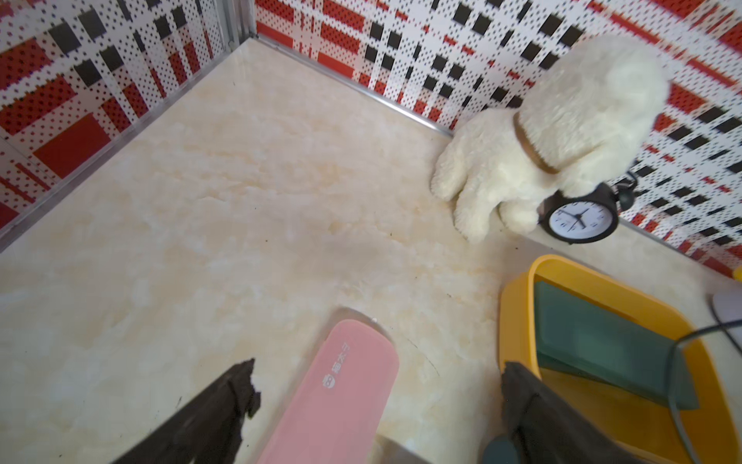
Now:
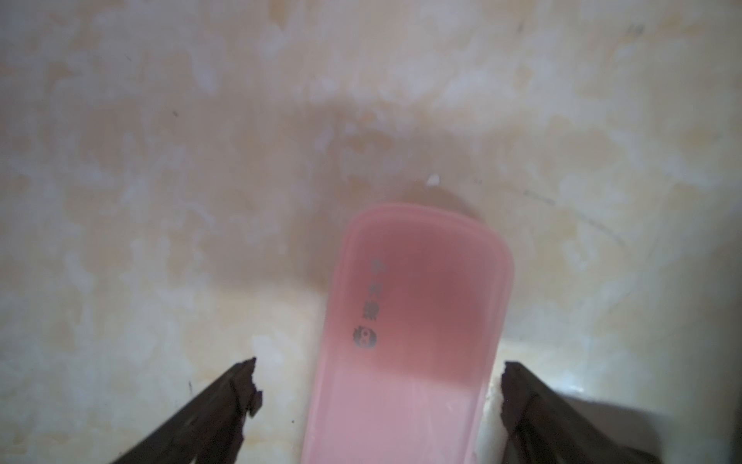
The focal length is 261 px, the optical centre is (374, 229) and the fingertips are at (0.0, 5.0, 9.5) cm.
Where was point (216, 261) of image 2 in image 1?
[249, 320]
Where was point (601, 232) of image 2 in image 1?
[432, 367]
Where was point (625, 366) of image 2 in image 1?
[435, 439]
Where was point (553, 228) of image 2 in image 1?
[415, 359]
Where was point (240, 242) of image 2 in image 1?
[269, 314]
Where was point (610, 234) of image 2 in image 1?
[435, 369]
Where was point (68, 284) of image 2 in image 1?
[127, 297]
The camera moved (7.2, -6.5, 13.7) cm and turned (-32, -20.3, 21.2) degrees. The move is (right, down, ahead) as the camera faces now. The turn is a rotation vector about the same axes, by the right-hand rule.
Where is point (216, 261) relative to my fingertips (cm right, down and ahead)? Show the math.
Same point in image 1: (249, 320)
Lens distortion: small
Corrected for the turn = (249, 320) rotated by (32, 20.3, -21.2) degrees = (363, 188)
Shift in x = 363 - 216 = 147 px
Pixels from centre = 363 - 374 = -11 px
Depth = (focal length * move right - pixels from centre * move ahead) / shift = (261 * 7.2 - (-11) * 13.7) / 147 = (1879.2 - (-150.7)) / 147 = 2029.9 / 147 = 13.8 cm
Right of the camera = (x - centre x) * depth / focal length = (216 - 374) * 13.8 / 261 = -8.4 cm
Down from the camera = (y - centre y) * depth / focal length = (261 - 229) * 13.8 / 261 = 1.7 cm
Offset = (right, down, depth) - fingertips = (-8.4, 1.7, 13.8) - (0.0, 5.0, 9.5) = (-8.4, -3.3, 4.3) cm
If I closed now, would that point be between the fingertips? no
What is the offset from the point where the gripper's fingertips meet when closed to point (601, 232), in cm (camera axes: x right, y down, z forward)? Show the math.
Same point in image 1: (432, 367)
Lens distortion: small, but non-square pixels can throw off triangulation
Depth by eye: about 11.4 cm
Right of the camera = (x - centre x) * depth / focal length = (601 - 374) * 11.4 / 261 = 9.9 cm
Down from the camera = (y - centre y) * depth / focal length = (232 - 229) * 11.4 / 261 = 0.1 cm
Offset = (right, down, depth) - fingertips = (9.9, 0.1, 11.4) - (0.0, 5.0, 9.5) = (9.9, -4.9, 1.9) cm
If I closed now, would that point be between the fingertips? no
